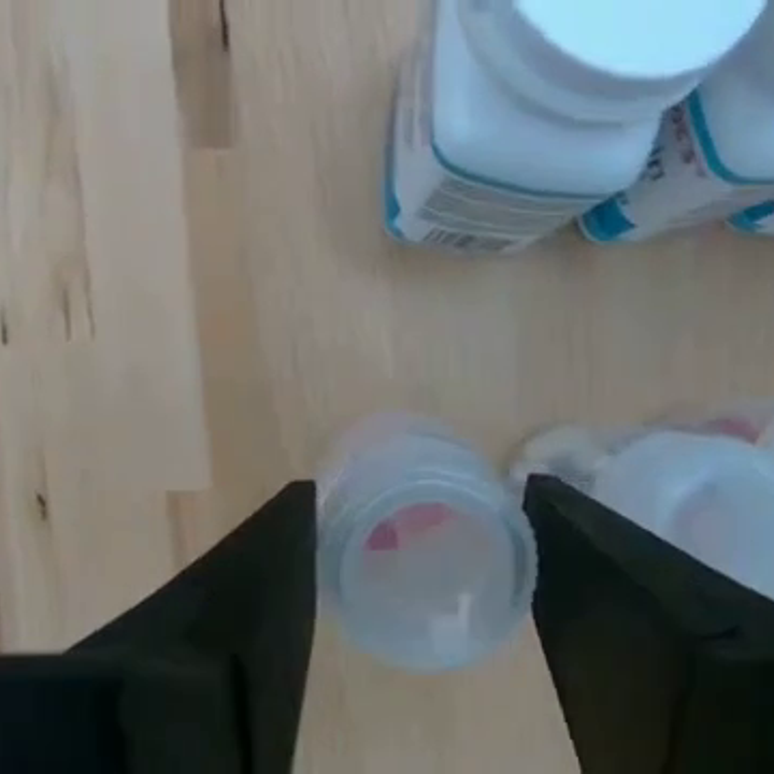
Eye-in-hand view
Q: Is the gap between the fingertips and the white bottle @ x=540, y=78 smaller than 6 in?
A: yes
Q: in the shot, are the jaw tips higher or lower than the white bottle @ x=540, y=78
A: lower
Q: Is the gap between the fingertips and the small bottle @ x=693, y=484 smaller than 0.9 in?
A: no
